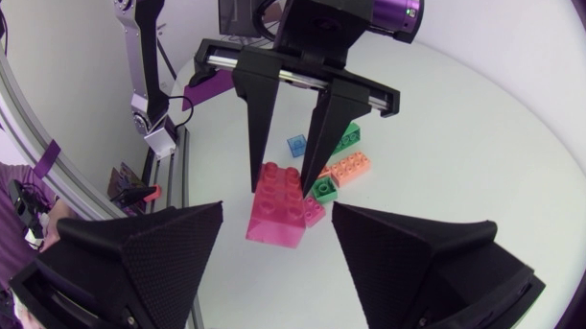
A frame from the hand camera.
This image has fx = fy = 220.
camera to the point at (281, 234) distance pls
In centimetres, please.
It's about 11.8 centimetres away.
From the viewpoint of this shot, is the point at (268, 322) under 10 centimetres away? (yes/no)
no
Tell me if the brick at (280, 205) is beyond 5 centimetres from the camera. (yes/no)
yes
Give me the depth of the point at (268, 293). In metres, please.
Estimated at 0.244 metres.
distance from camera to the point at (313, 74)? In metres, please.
0.147 metres, roughly.
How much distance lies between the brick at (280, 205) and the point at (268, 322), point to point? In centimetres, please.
Close to 19.5 centimetres.
